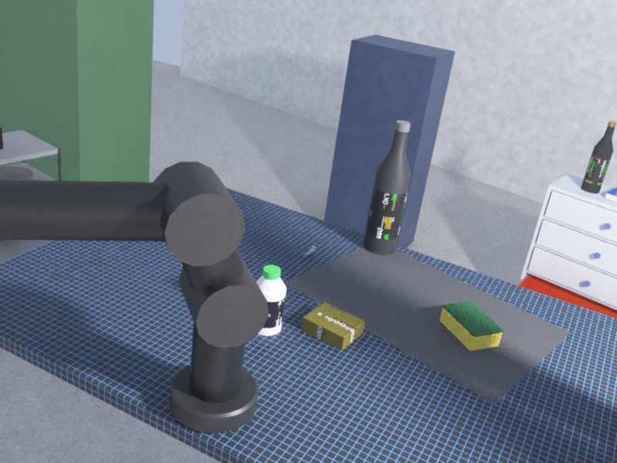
<question>dist the bottle at <274, 299> to the box at <332, 326>?</question>
<answer>0.119 m</answer>
<question>Camera-to-sponge at <470, 326> range?</question>
<answer>1.217 m</answer>
<question>What's the range from the camera to the box at <332, 326>?</question>
<answer>1.175 m</answer>
<question>Determine whether the surface at <68, 206> is located at a distance greater than 1 m from the camera.</question>
<answer>nope</answer>
<question>Guess how far the bottle at <274, 299> is from the lens.</question>
<answer>1.141 m</answer>
<question>Depth to the surface at <608, 381>, please.</question>
<answer>1.181 m</answer>
<question>Is the gap between the camera and the surface at <77, 294> smaller than 0.6 m?</question>
<answer>nope</answer>
<question>Estimate the distance from the camera to the surface at <312, 278>.</question>
<answer>1.376 m</answer>
